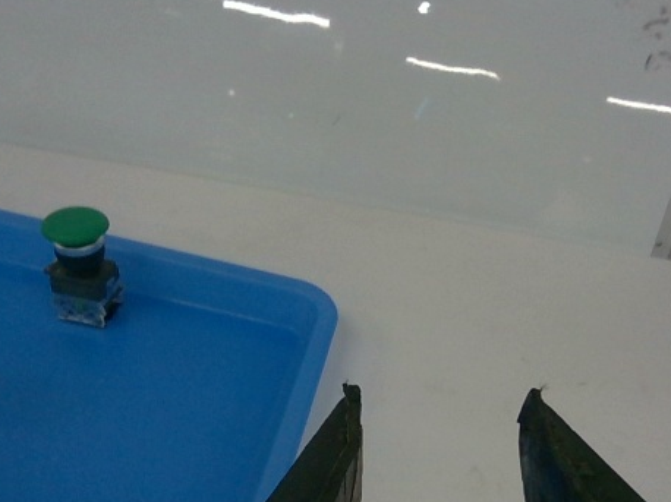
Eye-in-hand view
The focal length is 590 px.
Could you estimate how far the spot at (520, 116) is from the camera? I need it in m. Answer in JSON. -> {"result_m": 0.577}
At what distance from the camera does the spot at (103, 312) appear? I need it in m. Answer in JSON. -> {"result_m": 0.400}
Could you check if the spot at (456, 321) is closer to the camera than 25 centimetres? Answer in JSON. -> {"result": false}
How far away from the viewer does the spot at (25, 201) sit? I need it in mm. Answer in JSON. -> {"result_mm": 528}
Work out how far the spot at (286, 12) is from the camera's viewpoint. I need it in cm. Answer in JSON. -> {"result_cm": 56.4}
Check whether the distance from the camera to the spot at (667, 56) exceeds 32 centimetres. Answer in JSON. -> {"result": true}
